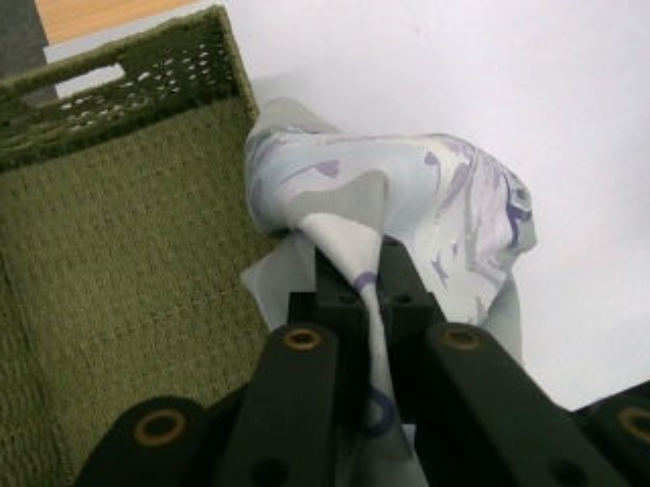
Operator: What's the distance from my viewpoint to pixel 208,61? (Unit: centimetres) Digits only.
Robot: 35.7
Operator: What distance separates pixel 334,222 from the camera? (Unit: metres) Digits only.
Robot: 0.103
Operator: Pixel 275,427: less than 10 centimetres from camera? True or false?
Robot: true
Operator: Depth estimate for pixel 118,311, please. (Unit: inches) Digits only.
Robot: 15.2
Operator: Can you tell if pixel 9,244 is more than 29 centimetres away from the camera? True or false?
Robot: true
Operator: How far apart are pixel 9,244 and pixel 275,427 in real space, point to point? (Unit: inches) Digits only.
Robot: 17.0
